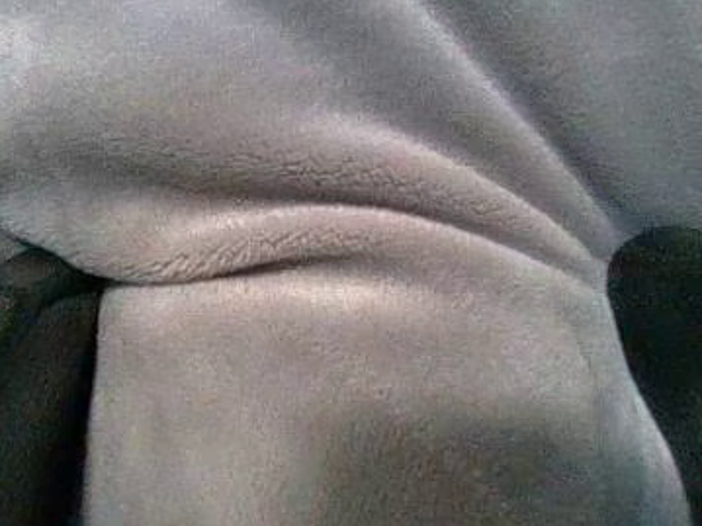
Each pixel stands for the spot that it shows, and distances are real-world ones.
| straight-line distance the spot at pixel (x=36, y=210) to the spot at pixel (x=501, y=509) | 2 inches |
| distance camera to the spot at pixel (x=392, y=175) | 3 inches |
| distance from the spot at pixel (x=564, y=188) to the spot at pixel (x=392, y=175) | 1 inch |
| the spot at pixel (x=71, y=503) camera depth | 3 inches |
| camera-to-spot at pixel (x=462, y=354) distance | 3 inches |
